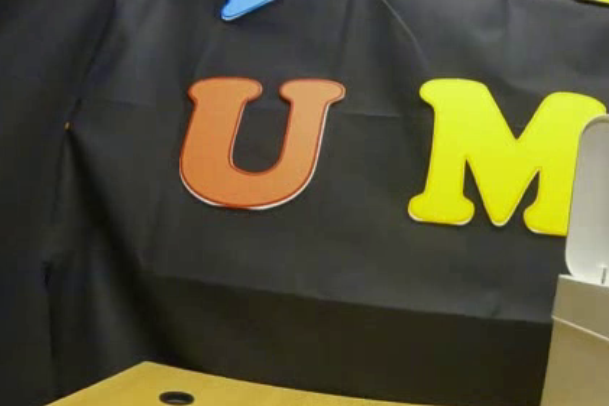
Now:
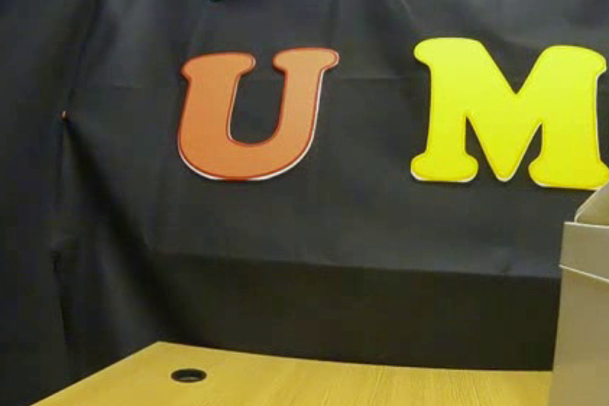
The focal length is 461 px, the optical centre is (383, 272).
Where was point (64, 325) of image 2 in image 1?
[51, 339]
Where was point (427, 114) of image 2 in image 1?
[428, 155]
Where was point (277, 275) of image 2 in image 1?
[269, 304]
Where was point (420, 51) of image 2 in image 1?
[425, 90]
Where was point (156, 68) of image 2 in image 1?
[163, 87]
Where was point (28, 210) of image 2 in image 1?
[25, 220]
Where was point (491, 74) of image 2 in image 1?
[493, 118]
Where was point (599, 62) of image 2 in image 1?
[600, 111]
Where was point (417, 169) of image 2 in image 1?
[414, 209]
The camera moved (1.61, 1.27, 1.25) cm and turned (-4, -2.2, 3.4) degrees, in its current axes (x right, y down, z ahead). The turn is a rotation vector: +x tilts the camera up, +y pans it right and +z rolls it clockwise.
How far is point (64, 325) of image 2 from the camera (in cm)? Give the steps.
Same point in image 1: (51, 339)
Lens distortion: too large to triangulate
Estimated depth ≈ 73.2 cm
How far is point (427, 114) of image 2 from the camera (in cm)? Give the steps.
Same point in image 1: (428, 155)
Lens distortion: too large to triangulate
Estimated depth ≈ 71.0 cm
